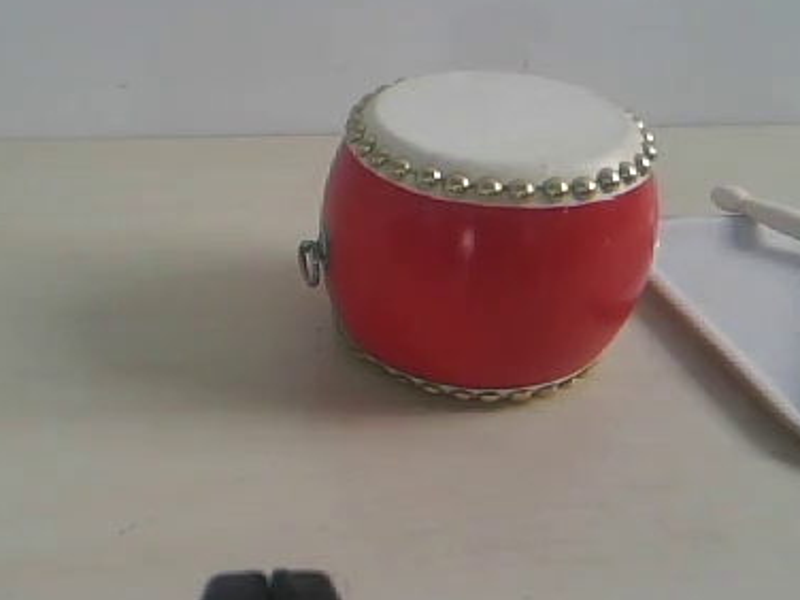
* **the drum near <481, 252> physical width:** 134 mm
